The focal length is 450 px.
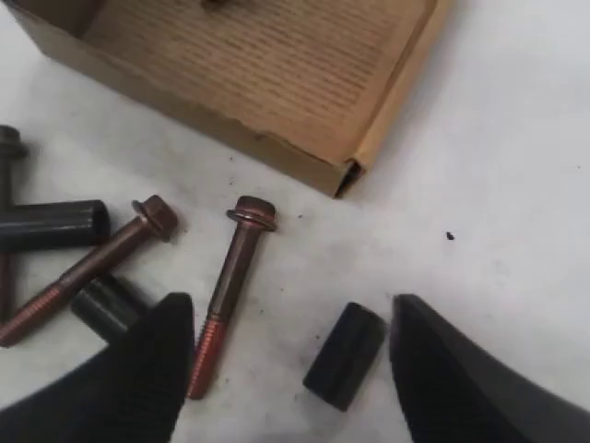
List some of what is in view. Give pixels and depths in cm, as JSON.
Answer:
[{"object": "loose bolt", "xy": [226, 296], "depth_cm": 16.4}, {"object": "short loose sleeve", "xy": [345, 355], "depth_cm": 15.4}]

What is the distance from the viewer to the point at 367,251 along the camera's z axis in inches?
7.09

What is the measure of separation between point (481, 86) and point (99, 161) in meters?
0.169

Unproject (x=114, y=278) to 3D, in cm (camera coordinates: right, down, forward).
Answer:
(-6.6, 2.8, 16.5)

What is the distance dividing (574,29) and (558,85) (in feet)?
0.110

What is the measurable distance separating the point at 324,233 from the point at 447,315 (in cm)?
5.6

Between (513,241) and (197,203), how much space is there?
12.8 cm

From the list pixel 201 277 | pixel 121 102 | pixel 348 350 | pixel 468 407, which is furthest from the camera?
pixel 121 102

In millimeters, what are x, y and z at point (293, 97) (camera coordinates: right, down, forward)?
(-1, -46, 199)

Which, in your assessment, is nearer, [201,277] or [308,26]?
[201,277]

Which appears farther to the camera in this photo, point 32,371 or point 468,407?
point 32,371

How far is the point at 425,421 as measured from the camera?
0.318ft

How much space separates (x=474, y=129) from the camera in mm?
198

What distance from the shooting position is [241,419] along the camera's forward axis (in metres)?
0.160

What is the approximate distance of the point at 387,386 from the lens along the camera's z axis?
16.6cm

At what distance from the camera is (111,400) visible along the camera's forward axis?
7.0 centimetres

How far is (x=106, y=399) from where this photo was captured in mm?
71

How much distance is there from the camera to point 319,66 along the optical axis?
0.669ft
